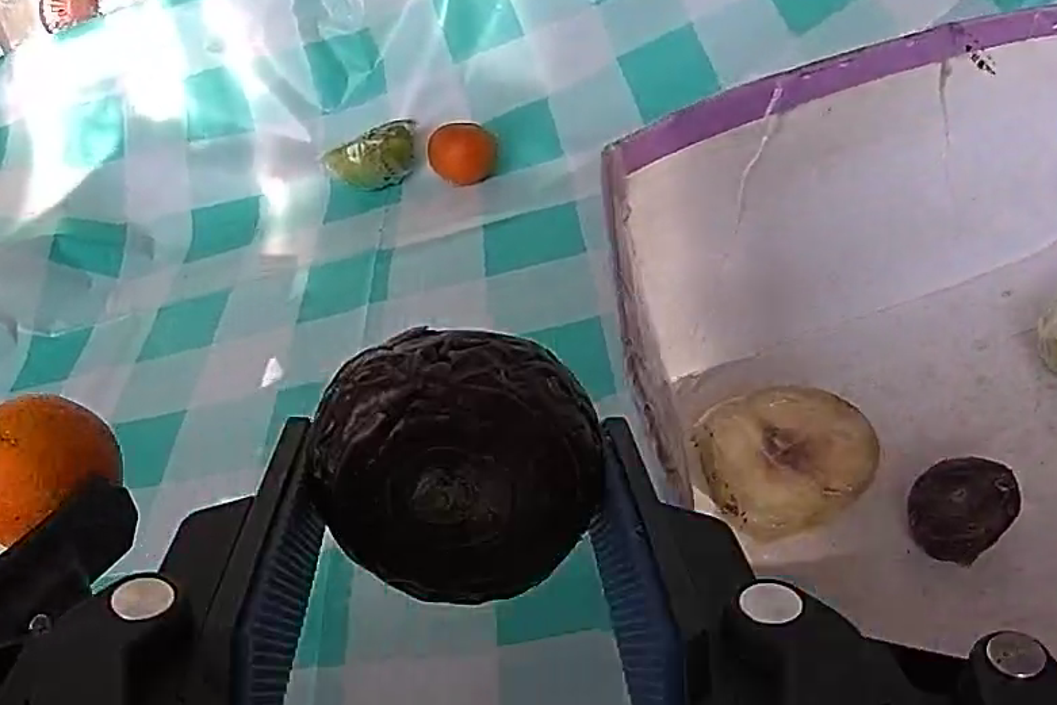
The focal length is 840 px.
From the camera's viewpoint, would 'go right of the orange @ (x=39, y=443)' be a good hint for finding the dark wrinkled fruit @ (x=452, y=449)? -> Yes
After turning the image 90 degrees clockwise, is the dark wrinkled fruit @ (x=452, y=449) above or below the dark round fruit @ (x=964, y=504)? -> Above
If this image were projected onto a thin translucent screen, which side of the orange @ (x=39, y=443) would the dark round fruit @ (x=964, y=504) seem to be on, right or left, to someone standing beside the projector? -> Right
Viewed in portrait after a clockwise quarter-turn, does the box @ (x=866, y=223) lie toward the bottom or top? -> Bottom
